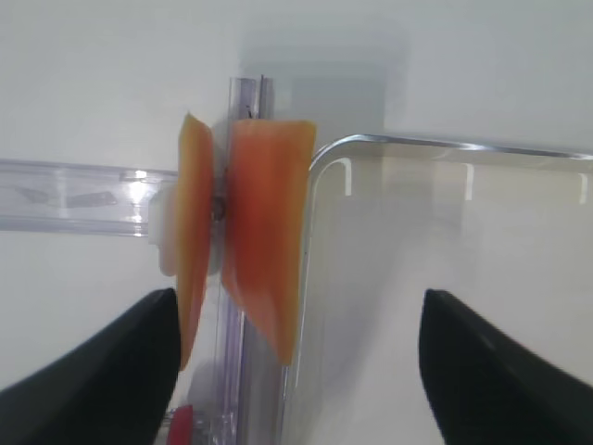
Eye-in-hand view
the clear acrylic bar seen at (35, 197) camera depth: 23.0 centimeters
